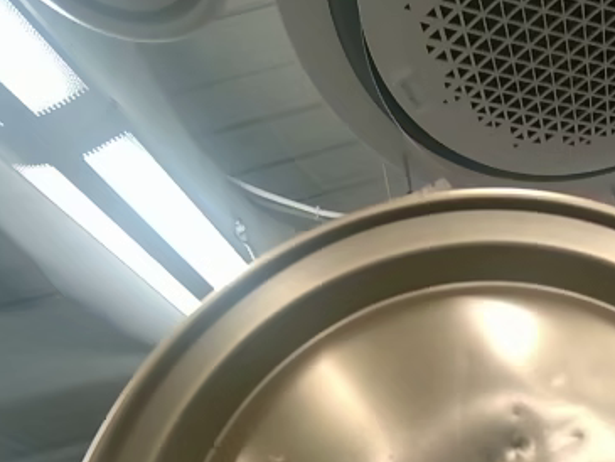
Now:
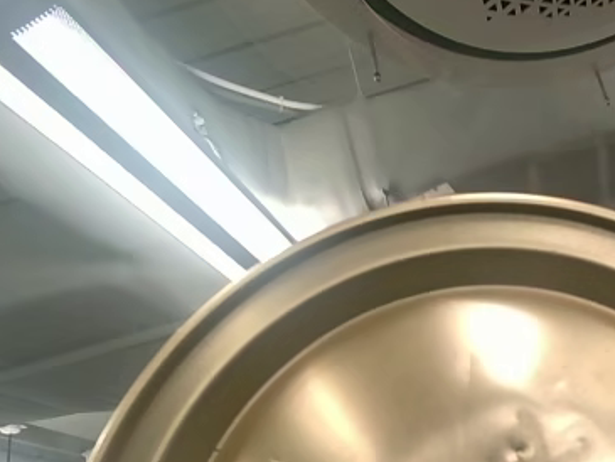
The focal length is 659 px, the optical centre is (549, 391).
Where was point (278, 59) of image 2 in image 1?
[317, 172]
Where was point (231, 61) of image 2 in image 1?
[273, 173]
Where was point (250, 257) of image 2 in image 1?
hidden
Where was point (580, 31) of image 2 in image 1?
[599, 157]
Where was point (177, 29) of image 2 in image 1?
[227, 145]
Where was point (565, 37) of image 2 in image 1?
[585, 162]
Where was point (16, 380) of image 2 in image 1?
out of view
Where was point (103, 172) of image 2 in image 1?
[147, 274]
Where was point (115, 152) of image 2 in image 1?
[160, 256]
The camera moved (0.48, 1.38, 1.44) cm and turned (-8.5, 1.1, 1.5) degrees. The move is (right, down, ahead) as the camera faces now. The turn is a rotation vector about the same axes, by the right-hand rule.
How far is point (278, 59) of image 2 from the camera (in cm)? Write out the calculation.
In image 1: (317, 172)
Lens distortion: small
Without the rotation = (317, 172) rotated by (8.5, -1.1, -1.5) degrees = (280, 62)
Parallax in y = 62 - 59 = 3 px, too small to triangulate
Depth ≈ 274.1 cm
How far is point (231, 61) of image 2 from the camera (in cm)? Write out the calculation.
In image 1: (273, 173)
Lens distortion: small
Without the rotation = (273, 173) rotated by (8.5, -1.1, -1.5) degrees = (233, 64)
Parallax in y = 64 - 61 = 3 px, too small to triangulate
Depth ≈ 268.9 cm
